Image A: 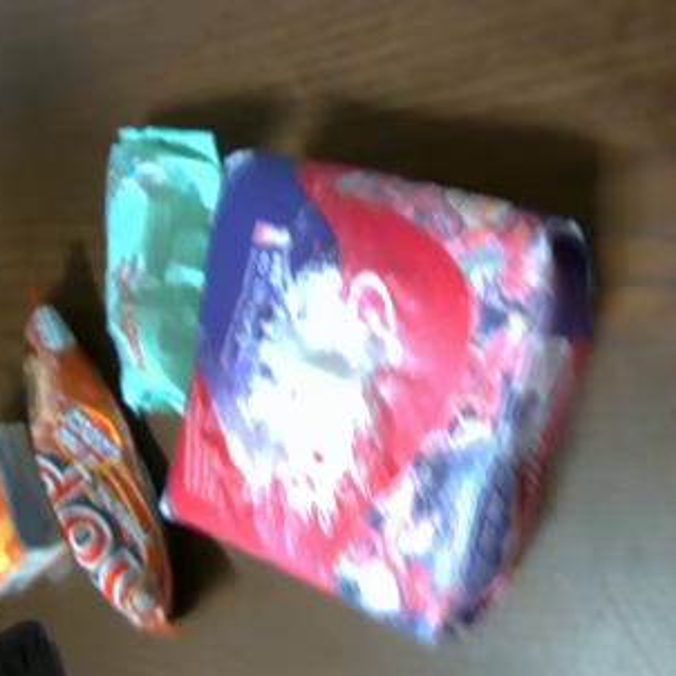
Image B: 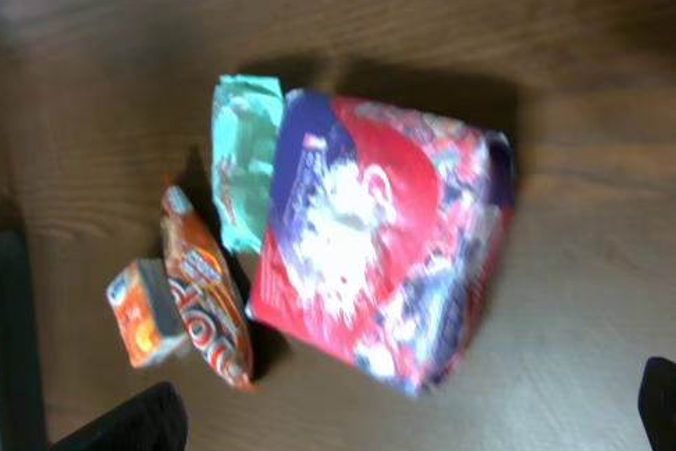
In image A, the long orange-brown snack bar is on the left.
